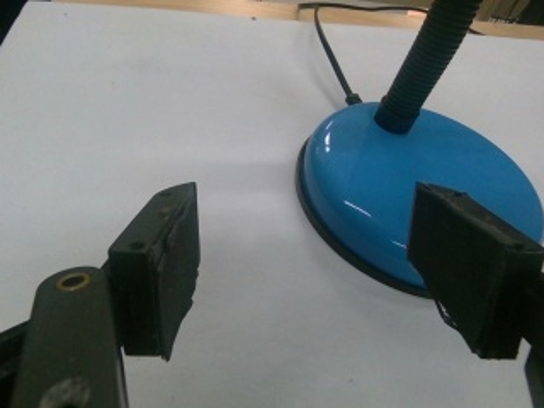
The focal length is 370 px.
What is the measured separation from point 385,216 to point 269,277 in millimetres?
63

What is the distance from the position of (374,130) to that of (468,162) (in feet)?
0.19

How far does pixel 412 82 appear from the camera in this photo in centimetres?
20.6

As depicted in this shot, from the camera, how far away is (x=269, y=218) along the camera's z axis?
0.20 metres

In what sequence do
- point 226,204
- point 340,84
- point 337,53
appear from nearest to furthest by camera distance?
point 226,204
point 340,84
point 337,53

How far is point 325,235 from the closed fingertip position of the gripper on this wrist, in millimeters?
81

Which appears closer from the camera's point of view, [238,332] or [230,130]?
[238,332]

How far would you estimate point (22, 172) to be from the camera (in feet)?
0.62

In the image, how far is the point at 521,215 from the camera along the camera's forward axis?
0.640 feet

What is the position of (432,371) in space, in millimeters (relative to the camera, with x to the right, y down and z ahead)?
(67, 69, 153)

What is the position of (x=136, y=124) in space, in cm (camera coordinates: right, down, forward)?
(-8.5, -4.9, 23.0)

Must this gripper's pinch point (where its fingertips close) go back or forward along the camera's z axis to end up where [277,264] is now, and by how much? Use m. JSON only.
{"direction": "forward", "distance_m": 0.065}

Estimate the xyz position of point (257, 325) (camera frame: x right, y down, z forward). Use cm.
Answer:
(-0.6, 5.1, 15.4)

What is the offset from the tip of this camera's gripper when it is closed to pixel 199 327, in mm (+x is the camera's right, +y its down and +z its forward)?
(-38, 48, 37)

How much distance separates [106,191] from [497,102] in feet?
1.09

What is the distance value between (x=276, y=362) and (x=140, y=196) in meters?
0.11

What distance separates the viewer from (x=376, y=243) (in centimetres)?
17.3

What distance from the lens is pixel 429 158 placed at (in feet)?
0.70

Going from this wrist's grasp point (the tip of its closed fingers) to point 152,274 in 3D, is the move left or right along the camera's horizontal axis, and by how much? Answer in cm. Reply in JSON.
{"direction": "left", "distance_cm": 3.1}

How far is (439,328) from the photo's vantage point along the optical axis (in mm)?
167

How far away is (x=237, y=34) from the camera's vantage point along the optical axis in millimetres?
342

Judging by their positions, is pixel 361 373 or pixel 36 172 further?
pixel 36 172

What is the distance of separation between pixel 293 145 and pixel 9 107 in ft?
0.58

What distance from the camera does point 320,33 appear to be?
32.0cm

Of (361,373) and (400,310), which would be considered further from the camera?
(400,310)

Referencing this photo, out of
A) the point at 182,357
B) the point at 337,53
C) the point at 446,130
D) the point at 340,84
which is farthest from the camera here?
the point at 337,53

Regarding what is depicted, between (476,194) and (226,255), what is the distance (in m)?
0.14
